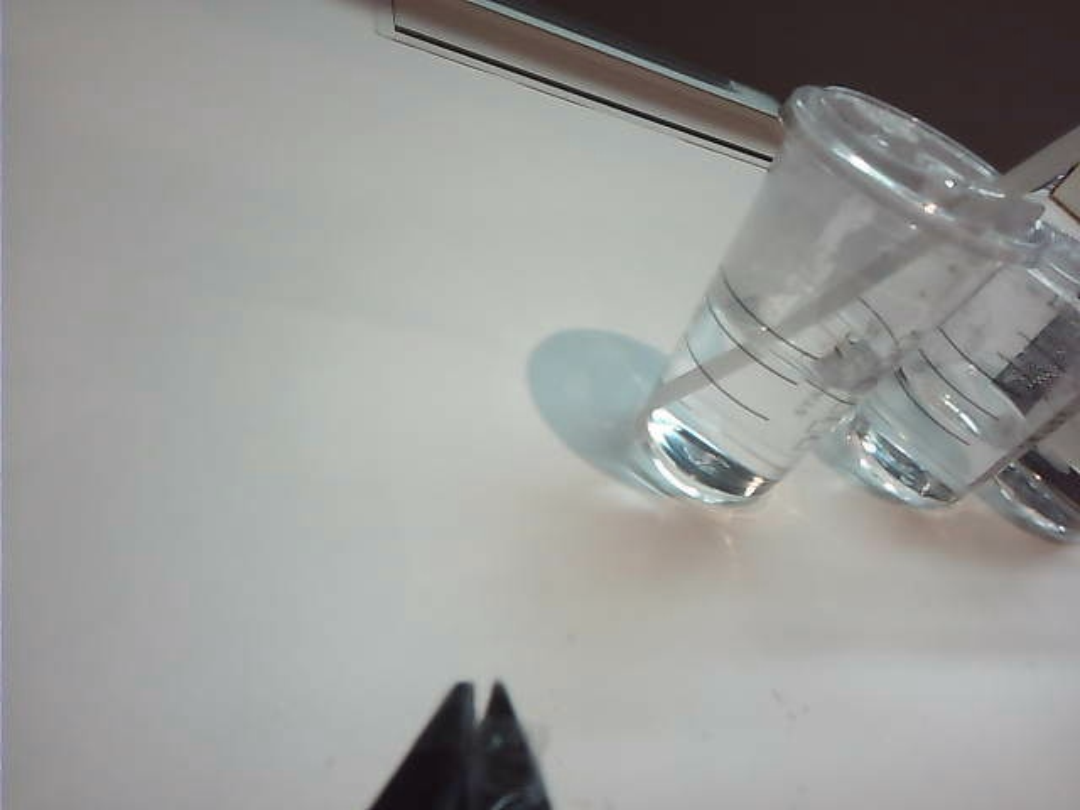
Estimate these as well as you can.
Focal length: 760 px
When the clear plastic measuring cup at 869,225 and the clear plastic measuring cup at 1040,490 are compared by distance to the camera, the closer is the clear plastic measuring cup at 869,225.
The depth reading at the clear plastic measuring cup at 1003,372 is 13 inches.
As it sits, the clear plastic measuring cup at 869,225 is 6 inches tall.
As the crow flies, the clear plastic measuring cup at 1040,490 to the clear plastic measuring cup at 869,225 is 10 inches.
